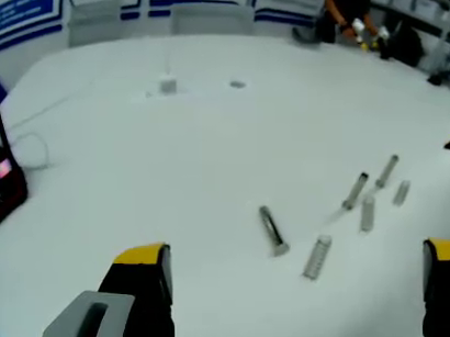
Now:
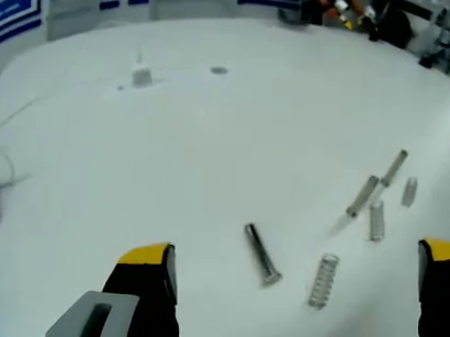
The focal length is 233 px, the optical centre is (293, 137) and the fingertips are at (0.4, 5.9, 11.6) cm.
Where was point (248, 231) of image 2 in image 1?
[262, 211]
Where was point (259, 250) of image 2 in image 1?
[271, 225]
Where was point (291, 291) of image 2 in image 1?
[292, 262]
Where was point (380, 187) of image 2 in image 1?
[373, 186]
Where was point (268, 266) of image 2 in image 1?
[279, 236]
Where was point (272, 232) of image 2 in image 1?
[281, 214]
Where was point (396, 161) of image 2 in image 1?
[389, 165]
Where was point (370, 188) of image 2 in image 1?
[361, 184]
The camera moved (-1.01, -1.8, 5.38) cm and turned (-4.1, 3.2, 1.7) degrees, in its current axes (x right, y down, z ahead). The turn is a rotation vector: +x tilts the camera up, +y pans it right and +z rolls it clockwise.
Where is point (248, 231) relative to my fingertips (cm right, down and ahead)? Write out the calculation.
In image 1: (262, 211)
Lens distortion: small
Corrected for the turn = (262, 211) rotated by (4.1, -3.2, -1.7) degrees = (251, 195)
Disparity in y = 195 - 231 = -36 px
Pixels from centre = 195 - 137 = 58 px
Depth = (focal length · move down - pixels from centre · move ahead) / disparity = (233 · (-1.8) - 58 · 5.38) / (-36) = (-419.4 - 312.04) / (-36) = -731.44 / (-36) = 20.3 cm
Right of the camera ≈ -4.2 cm
Down from the camera ≈ 8.8 cm
Offset = (right, down, depth) - fingertips = (-4.2, 8.8, 20.3) - (0.4, 5.9, 11.6) = (-4.6, 2.9, 8.7) cm
Between the fingers? no
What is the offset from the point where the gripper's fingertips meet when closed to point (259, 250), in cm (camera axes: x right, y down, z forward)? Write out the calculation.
In image 1: (271, 225)
Lens distortion: too large to triangulate
Depth ≈ 18.5 cm
Right of the camera ≈ -2.9 cm
Down from the camera ≈ 9.9 cm
Offset = (right, down, depth) - fingertips = (-2.9, 9.9, 18.5) - (0.4, 5.9, 11.6) = (-3.3, 4.0, 6.9) cm
Between the fingers? no
